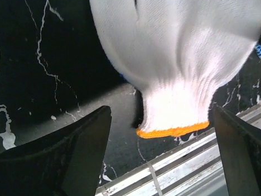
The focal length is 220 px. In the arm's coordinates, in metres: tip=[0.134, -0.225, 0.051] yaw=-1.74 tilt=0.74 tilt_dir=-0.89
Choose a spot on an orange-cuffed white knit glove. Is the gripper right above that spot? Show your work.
Orange-cuffed white knit glove: pixel (178, 42)
Going straight down, the gripper lands at: (144, 96)
Error right in the picture ≈ 0.030 m
Error up in the picture ≈ 0.041 m
Picture right, in the arm's axes = (cos(yaw), sin(yaw)) = (cos(-1.74), sin(-1.74)) = (-0.168, -0.986)
Picture up, in the arm's axes = (-sin(yaw), cos(yaw)) = (0.986, -0.168)
Move = error right × picture right + error up × picture up = 0.030 × (-0.168, -0.986) + 0.041 × (0.986, -0.168) = (0.035, -0.036) m
New position = tip + move = (0.134, -0.225) + (0.035, -0.036) = (0.169, -0.261) m
Length of the move = √(0.035² + (-0.036)²) = 0.050 m
Lined up (within 0.02 m)? 0.050 ≥ 0.02, so no
